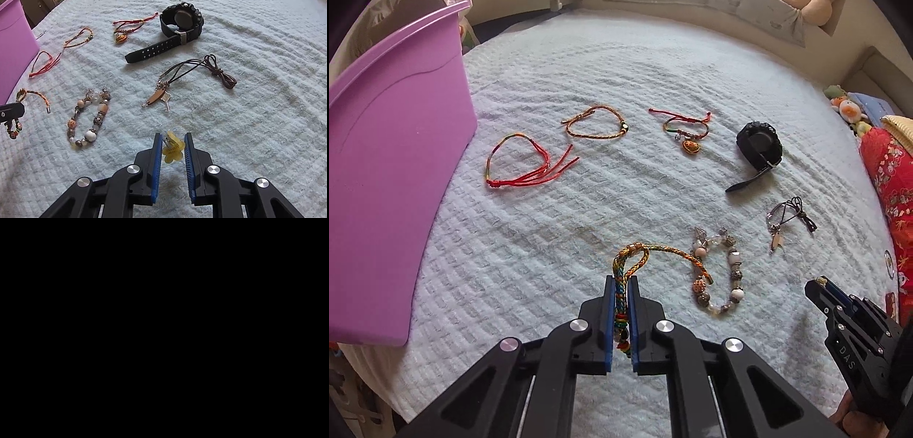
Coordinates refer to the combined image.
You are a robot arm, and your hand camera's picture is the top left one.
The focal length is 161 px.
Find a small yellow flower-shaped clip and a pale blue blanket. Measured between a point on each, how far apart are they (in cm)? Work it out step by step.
Small yellow flower-shaped clip: at (173, 150), depth: about 11.7 cm
Pale blue blanket: at (263, 107), depth: about 15.5 cm
Gap in the image plane: about 10.3 cm
Depth gap = 15.5 - 11.7 = 3.8 cm
Total distance = sqrt(gap in the image plane^2 + depth gap^2) = sqrt(10.3^2 + 3.8^2) = 11.0 cm
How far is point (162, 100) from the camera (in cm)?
17.3
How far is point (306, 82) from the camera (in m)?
0.167
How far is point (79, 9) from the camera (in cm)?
42.3
